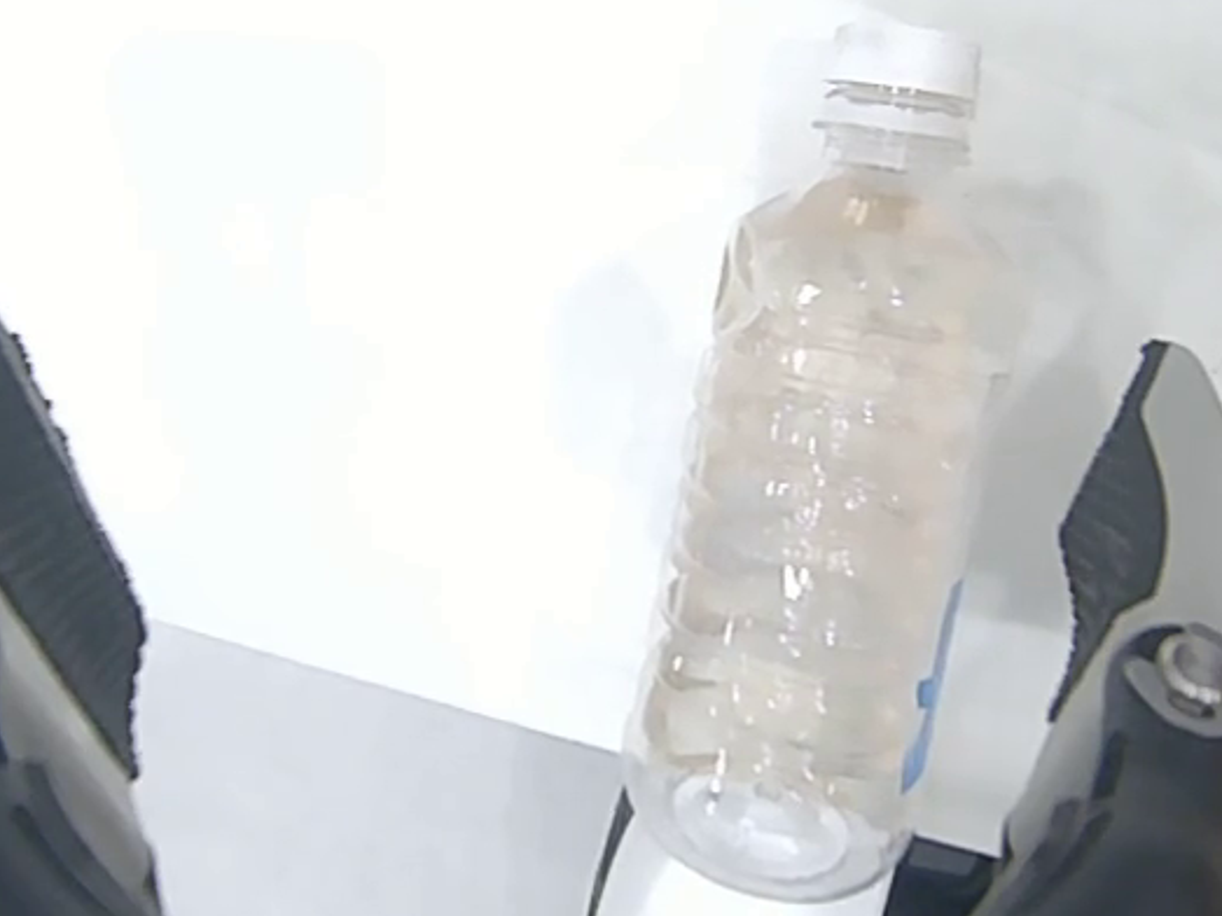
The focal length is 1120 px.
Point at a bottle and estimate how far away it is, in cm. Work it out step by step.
Location: (837, 503)
Edge pixels: (735, 891), (933, 33)
Size in the image = sqrt((933 - 735)^2 + (891 - 33)^2) = 881 px
Real size ≈ 18.0 cm
Distance = focal length * real size / size in the image = 1120 * 18.0 / 881 = 22.9 cm
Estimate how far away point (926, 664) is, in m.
0.23
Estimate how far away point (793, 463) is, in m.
0.22
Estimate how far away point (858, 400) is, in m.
0.22
